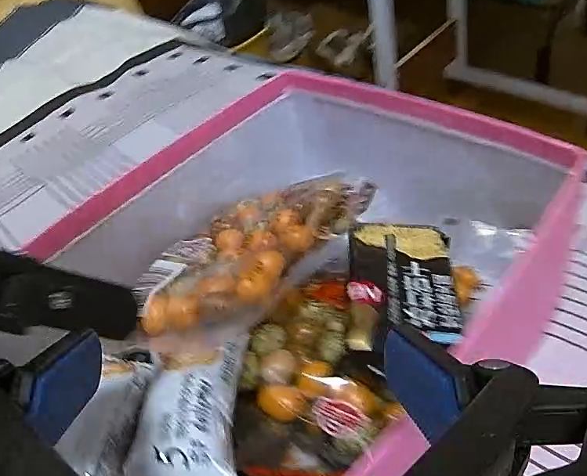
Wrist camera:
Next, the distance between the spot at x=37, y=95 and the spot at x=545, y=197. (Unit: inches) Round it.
Approximately 24 in.
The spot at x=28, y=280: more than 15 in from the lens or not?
No.
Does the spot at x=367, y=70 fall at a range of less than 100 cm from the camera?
No.
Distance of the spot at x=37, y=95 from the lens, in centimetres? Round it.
Approximately 66 cm.
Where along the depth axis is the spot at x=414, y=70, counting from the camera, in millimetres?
Approximately 1132 mm.
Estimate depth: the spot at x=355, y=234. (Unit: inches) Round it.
Approximately 12 in.
